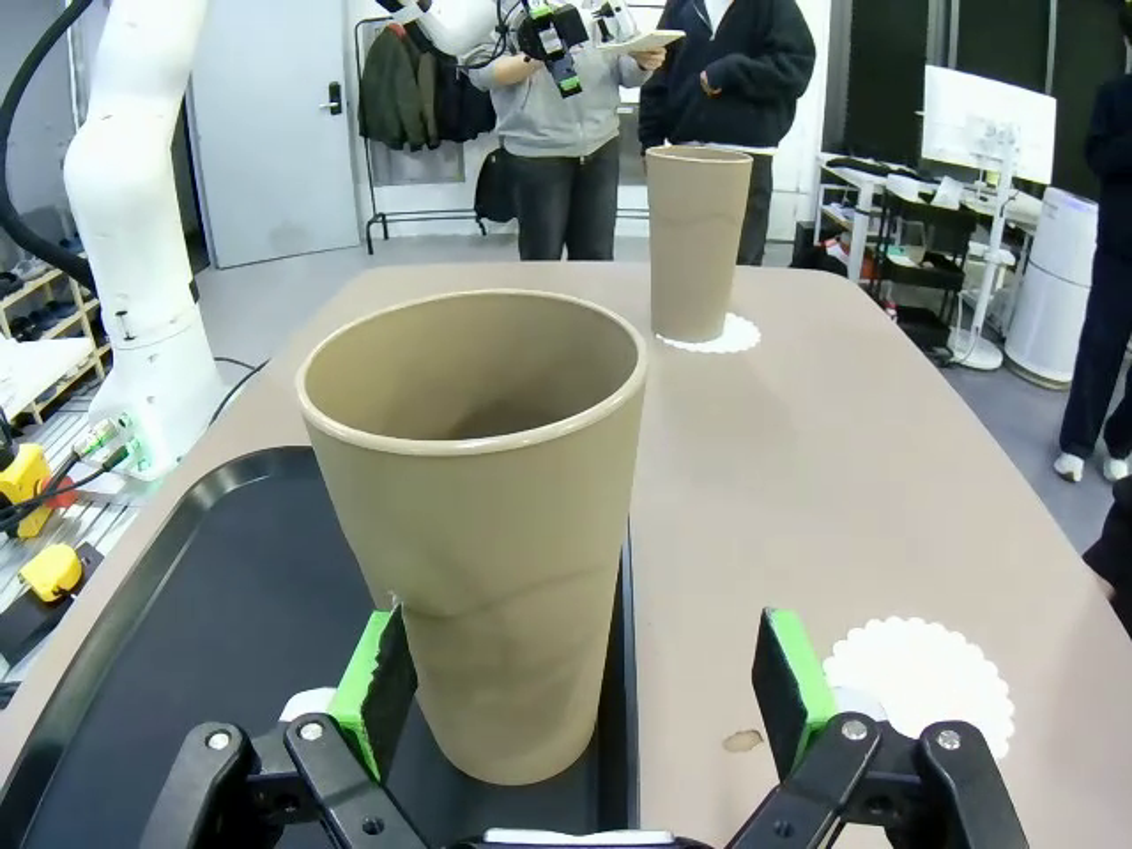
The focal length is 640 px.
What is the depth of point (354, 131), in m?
3.579
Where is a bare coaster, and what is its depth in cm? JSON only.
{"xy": [920, 680], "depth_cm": 24.6}
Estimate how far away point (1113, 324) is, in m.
1.447
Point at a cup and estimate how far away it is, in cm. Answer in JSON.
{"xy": [474, 533], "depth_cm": 13.1}
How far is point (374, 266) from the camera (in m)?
3.547
